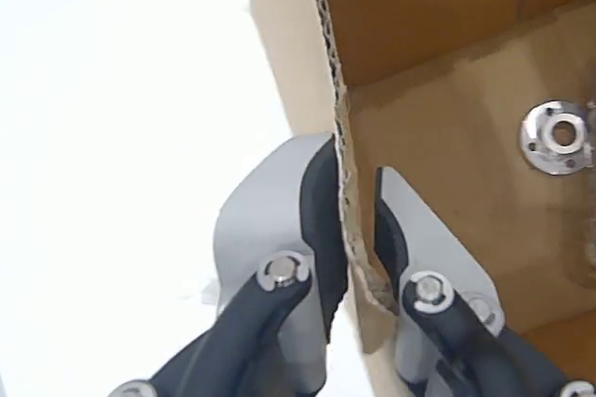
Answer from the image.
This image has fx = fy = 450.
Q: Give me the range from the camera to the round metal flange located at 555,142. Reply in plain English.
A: From the viewpoint of this photo, the round metal flange located at 555,142 is 12.9 inches away.
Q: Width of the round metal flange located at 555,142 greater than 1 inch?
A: Yes.
